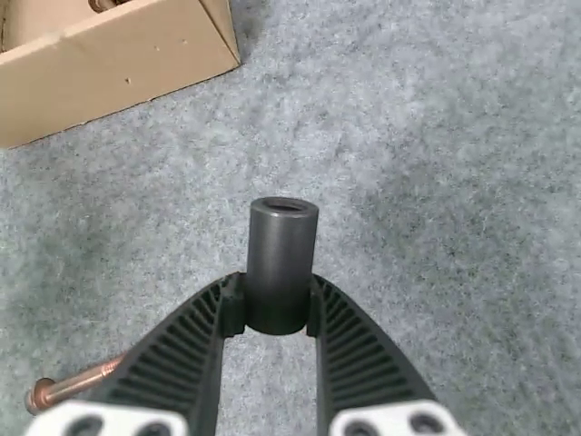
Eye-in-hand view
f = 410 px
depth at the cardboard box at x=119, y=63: 24 centimetres
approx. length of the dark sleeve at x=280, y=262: 4 centimetres
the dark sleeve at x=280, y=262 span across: 2 centimetres
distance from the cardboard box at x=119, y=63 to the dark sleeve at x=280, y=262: 19 centimetres
